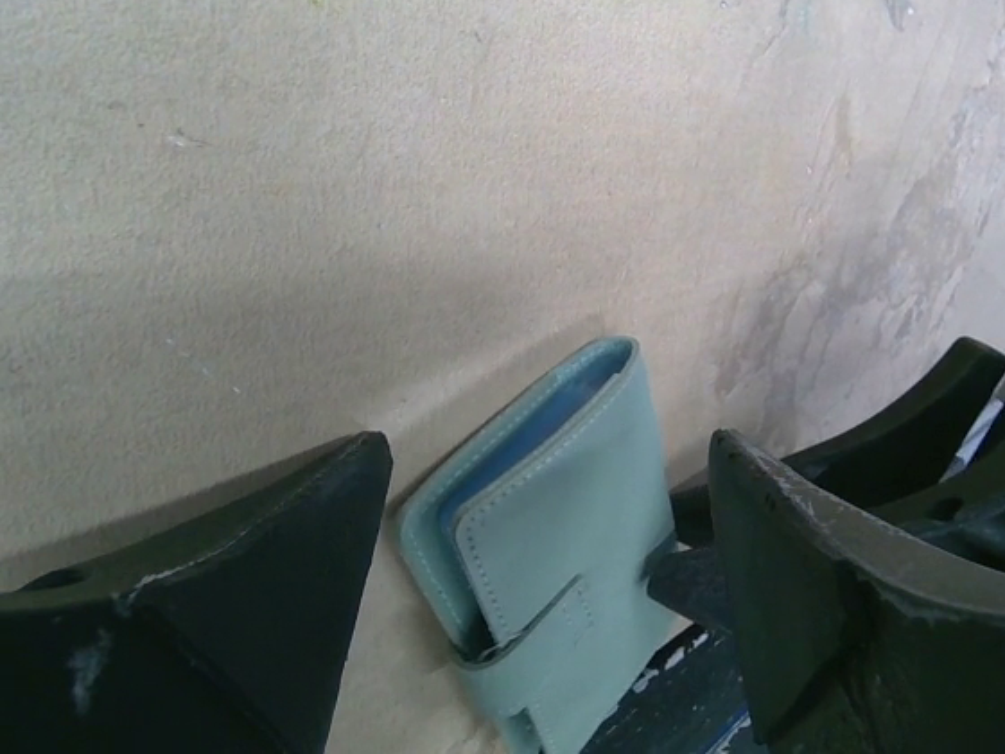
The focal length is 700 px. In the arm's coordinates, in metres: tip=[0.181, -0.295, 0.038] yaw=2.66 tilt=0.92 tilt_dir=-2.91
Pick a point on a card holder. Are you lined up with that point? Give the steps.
Card holder: at (532, 537)
Spot straight below the gripper: (461, 408)
Error right in the picture ≈ 0.004 m
Error up in the picture ≈ -0.027 m
Picture right, in the arm's axes = (cos(yaw), sin(yaw)) = (cos(2.66), sin(2.66)) = (-0.886, 0.463)
Picture up, in the arm's axes = (-sin(yaw), cos(yaw)) = (-0.463, -0.886)
Move = error right * picture right + error up * picture up = 0.004 * (-0.886, 0.463) + (-0.027) * (-0.463, -0.886) = (0.009, 0.026) m
Target = tip + move = (0.181, -0.295) + (0.009, 0.026) = (0.190, -0.269) m
Length of the move = sqrt(0.009^2 + 0.026^2) = 0.028 m
Lined up (within 0.02 m)? 0.028 >= 0.02, so no
